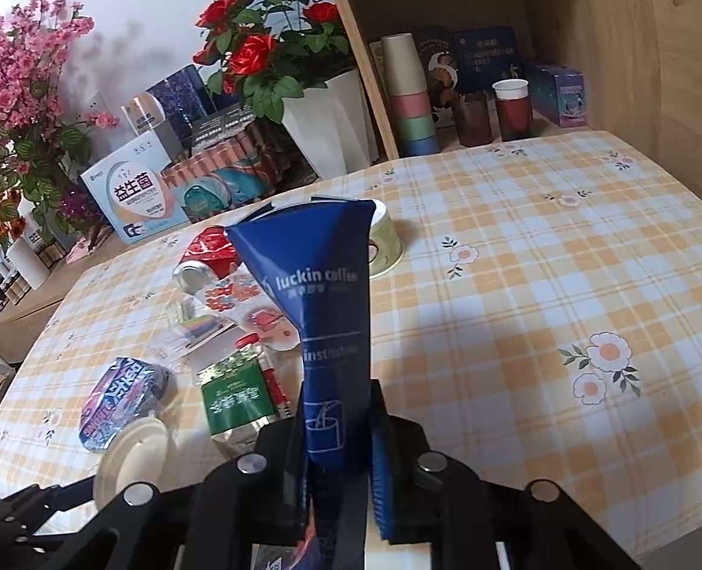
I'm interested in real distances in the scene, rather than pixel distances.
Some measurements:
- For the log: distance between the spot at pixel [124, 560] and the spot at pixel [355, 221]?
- 9.6 cm
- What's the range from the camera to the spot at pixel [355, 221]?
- 10.0 cm
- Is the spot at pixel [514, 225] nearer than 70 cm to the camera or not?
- yes
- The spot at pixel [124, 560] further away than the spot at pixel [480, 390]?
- no
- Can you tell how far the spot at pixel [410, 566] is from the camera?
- 16.9 cm
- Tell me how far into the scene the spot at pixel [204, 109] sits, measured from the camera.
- 73.9 cm
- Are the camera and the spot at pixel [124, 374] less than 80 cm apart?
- yes
